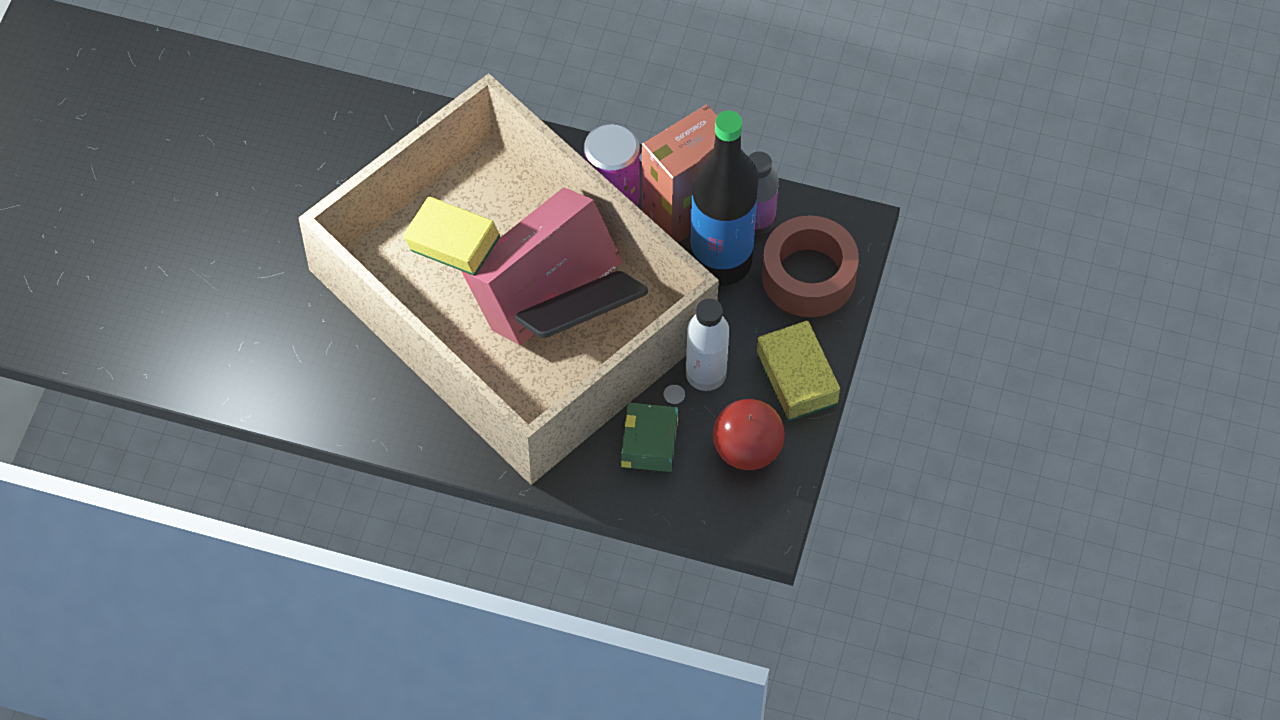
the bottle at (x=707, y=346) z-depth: 3.18 metres
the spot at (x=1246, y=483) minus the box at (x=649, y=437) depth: 0.76 metres
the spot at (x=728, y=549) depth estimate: 3.17 metres
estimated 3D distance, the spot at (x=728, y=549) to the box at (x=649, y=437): 0.16 metres
